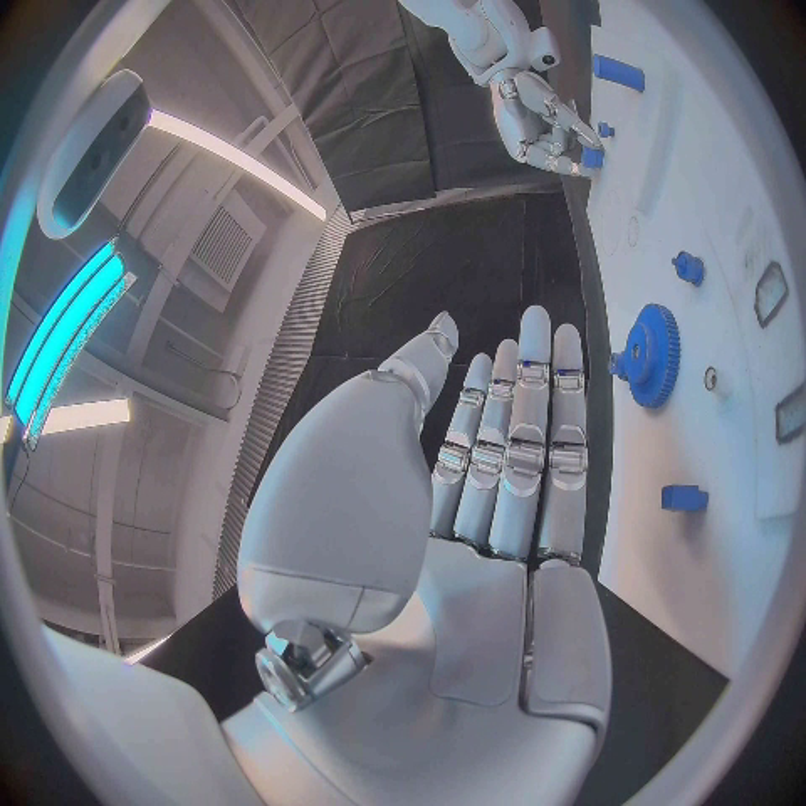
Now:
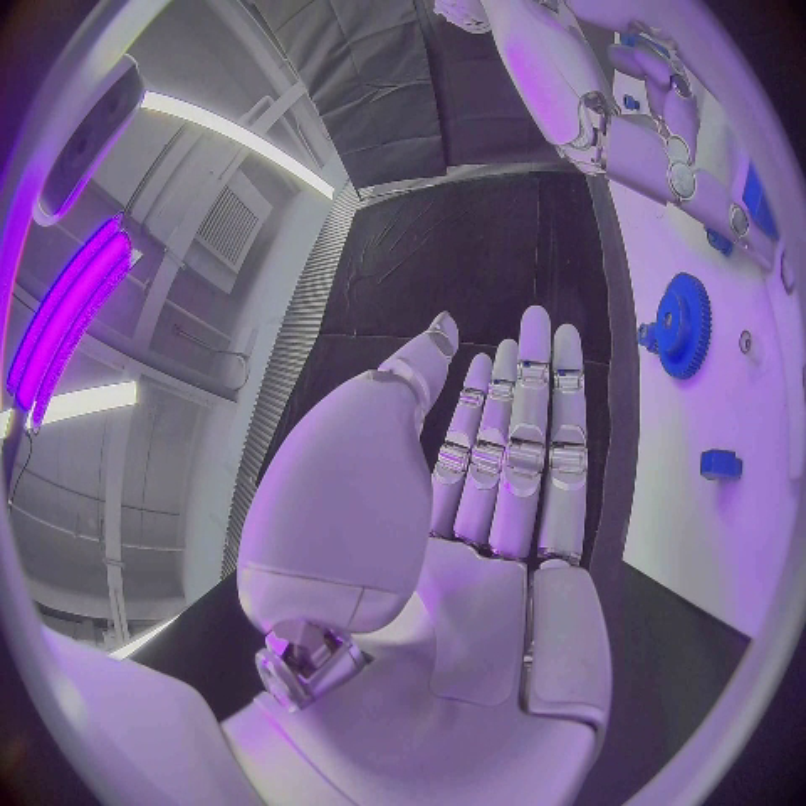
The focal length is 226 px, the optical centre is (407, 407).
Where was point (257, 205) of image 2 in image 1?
[251, 225]
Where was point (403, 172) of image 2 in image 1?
[394, 195]
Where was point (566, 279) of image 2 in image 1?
[551, 299]
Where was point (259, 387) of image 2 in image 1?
[251, 407]
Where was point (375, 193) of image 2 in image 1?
[365, 217]
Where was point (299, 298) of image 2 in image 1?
[291, 318]
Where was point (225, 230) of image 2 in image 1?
[219, 249]
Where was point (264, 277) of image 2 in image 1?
[257, 297]
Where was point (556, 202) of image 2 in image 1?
[541, 223]
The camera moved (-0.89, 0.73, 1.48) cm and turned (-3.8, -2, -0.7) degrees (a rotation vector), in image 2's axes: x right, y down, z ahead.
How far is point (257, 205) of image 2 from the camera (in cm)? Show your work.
In image 1: (251, 225)
Lens distortion: too large to triangulate
Depth ≈ 140.6 cm
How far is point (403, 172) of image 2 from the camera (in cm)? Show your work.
In image 1: (394, 195)
Lens distortion: too large to triangulate
Depth ≈ 104.0 cm
